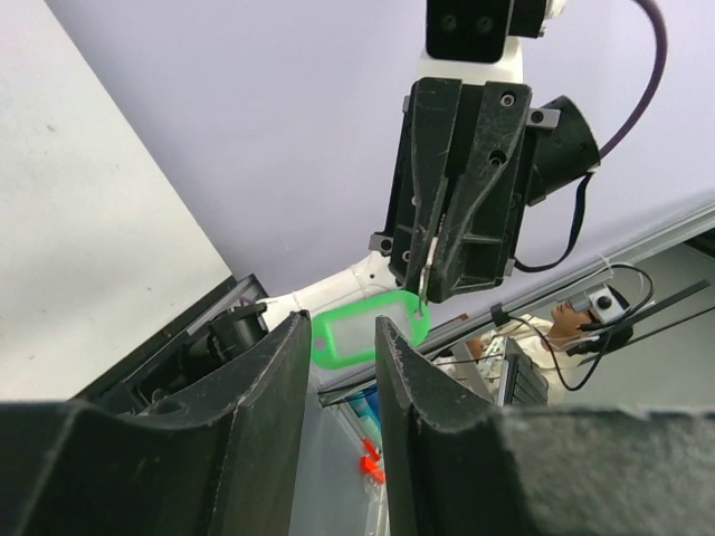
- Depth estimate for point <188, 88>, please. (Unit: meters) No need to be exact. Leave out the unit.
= 0.76
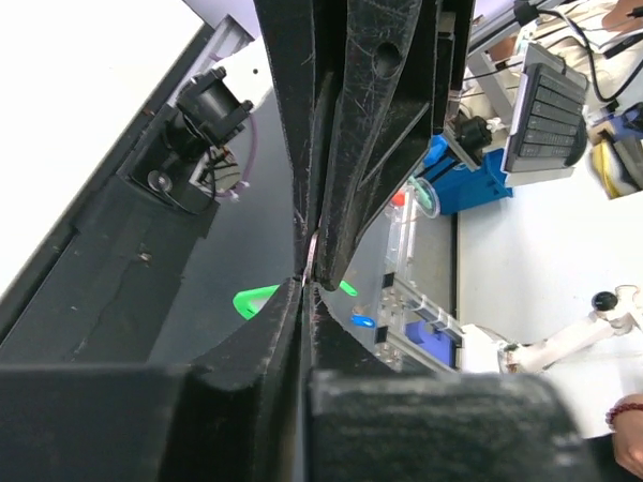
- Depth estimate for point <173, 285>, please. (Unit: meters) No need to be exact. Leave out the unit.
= 0.52
